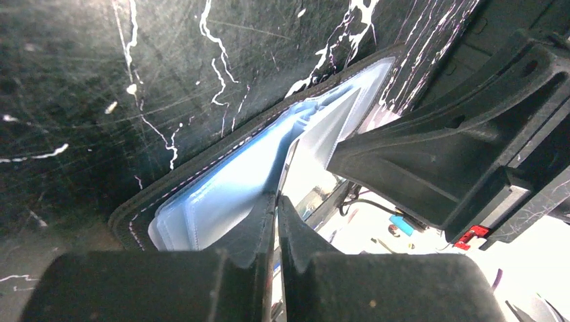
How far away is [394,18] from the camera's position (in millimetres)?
148

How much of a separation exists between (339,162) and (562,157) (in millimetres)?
106

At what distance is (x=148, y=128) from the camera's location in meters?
0.068

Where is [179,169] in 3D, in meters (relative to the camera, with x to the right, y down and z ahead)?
(-0.030, 0.002, 0.086)

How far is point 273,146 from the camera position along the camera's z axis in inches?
4.43

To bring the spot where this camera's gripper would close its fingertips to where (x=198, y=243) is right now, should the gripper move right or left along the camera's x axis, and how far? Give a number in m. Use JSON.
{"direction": "left", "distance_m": 0.028}

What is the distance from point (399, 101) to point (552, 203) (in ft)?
0.685

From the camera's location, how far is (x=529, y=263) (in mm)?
350

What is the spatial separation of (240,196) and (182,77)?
6.0cm

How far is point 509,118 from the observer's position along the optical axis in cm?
13.1

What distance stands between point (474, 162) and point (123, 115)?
159mm

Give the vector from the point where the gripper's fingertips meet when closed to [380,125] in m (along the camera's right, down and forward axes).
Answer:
(0.111, -0.059, 0.163)

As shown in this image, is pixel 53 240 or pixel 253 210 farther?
pixel 253 210

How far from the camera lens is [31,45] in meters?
0.042

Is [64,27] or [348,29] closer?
[64,27]

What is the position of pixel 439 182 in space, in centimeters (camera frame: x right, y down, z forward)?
(8.9, 1.1, 16.1)

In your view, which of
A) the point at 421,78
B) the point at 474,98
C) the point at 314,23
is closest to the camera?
the point at 314,23

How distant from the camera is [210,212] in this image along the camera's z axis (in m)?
0.103

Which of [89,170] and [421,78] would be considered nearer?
[89,170]

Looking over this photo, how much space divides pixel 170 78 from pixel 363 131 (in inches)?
8.59

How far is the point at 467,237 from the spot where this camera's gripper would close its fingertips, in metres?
0.106

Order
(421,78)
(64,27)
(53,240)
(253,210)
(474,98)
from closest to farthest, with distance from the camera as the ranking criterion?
(64,27)
(53,240)
(253,210)
(474,98)
(421,78)

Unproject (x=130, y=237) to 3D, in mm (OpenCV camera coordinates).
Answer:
(-43, 21, 82)

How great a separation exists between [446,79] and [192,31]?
0.441m

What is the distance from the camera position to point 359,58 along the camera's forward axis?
14.5 cm

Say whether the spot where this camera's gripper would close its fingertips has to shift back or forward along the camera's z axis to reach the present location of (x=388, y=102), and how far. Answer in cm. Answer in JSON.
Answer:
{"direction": "forward", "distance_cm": 12.1}

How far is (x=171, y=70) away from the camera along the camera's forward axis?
0.207ft
